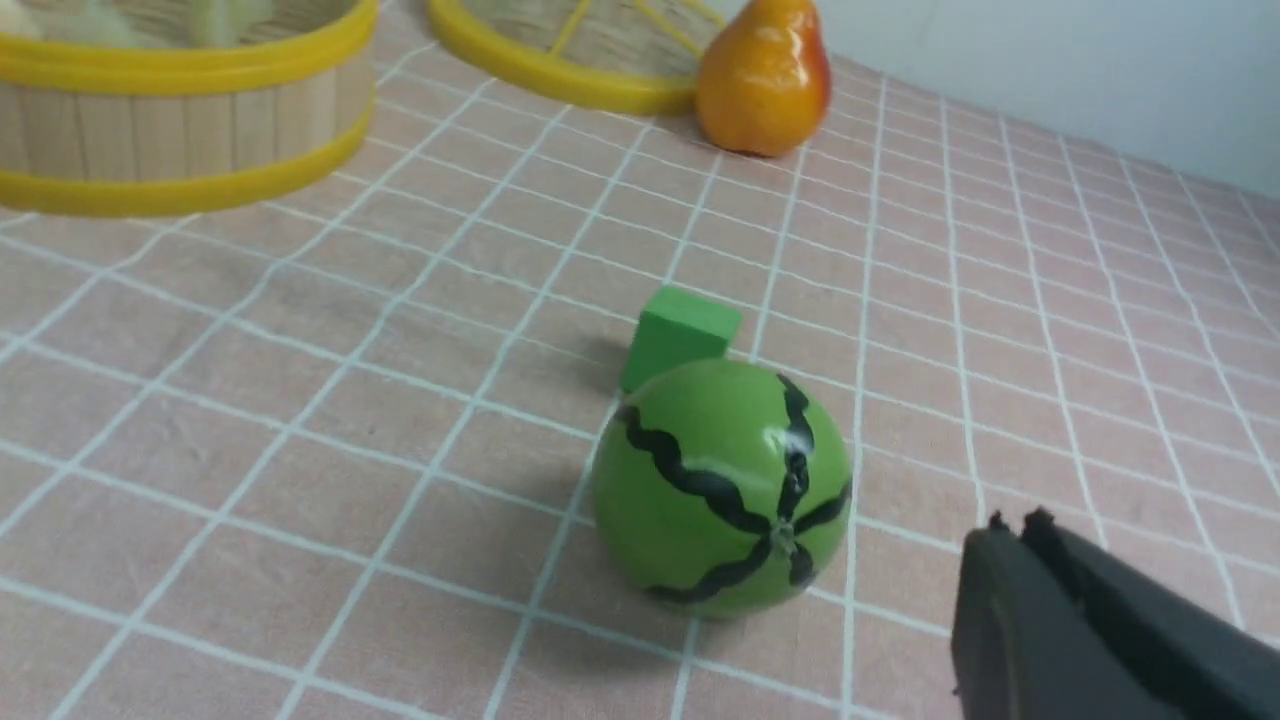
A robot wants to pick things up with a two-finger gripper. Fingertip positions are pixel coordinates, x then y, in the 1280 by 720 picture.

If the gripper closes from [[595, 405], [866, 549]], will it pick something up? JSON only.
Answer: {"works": true}

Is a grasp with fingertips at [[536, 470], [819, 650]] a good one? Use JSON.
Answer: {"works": false, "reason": "slips"}

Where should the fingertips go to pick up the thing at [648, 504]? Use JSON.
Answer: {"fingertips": [[592, 414], [861, 548]]}

